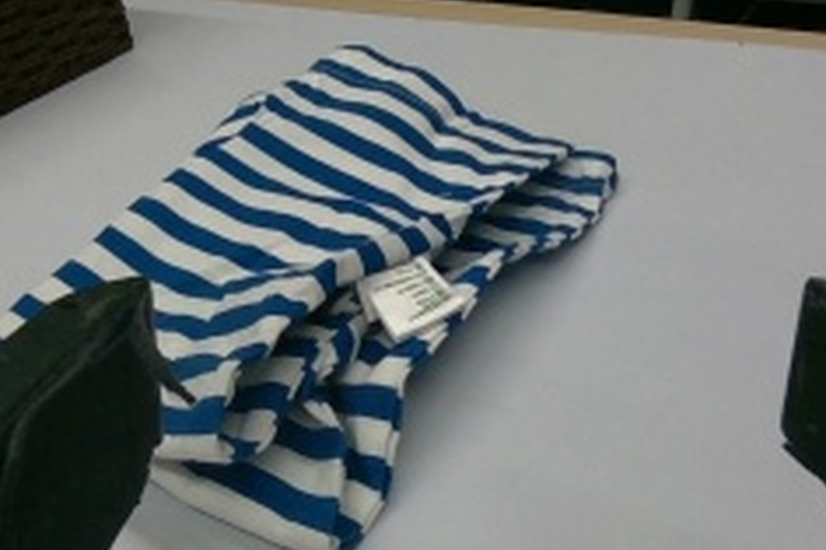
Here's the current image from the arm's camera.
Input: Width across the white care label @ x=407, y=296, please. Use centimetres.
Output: about 2.6 centimetres
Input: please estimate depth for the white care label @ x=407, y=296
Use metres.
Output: about 0.226 metres
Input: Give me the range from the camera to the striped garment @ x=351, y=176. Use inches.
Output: about 11.5 inches
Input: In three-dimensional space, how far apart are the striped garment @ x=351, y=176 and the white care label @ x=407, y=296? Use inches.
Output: about 3.3 inches
